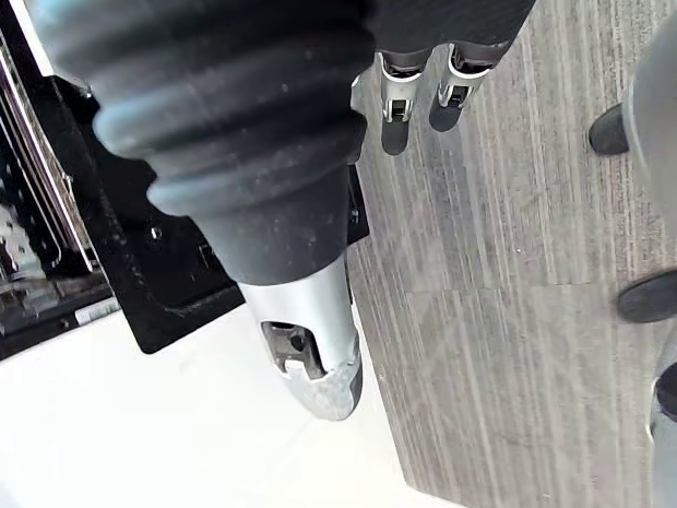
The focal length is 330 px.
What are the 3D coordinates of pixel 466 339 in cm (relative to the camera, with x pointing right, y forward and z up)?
(27.1, 69.9, -18.1)

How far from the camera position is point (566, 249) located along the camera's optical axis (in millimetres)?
570

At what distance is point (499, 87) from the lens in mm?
566

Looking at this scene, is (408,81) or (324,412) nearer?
(324,412)

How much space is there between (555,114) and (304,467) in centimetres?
90.5

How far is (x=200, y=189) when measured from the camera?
2.38 inches

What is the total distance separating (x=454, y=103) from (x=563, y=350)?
0.628m

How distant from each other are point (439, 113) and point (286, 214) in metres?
0.128

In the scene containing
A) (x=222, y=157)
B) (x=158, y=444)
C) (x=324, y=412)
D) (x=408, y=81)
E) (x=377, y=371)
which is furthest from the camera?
(x=377, y=371)

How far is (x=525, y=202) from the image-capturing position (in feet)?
1.912

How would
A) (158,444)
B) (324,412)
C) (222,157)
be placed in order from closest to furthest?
(222,157)
(324,412)
(158,444)

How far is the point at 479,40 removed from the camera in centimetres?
9.8

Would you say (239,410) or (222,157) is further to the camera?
(239,410)

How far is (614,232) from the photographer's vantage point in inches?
20.86

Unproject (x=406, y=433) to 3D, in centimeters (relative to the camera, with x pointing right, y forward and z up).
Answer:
(17.4, 83.0, -45.9)

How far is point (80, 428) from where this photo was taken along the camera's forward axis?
40.0 cm

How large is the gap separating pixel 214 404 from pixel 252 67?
2.091 feet

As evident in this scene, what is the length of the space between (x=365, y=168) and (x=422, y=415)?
1.980 ft

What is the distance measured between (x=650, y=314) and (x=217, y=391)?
727mm

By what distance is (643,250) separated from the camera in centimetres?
51.4

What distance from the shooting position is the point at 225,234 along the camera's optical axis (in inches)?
2.68

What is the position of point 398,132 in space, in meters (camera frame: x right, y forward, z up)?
(0.031, 0.174, 0.062)
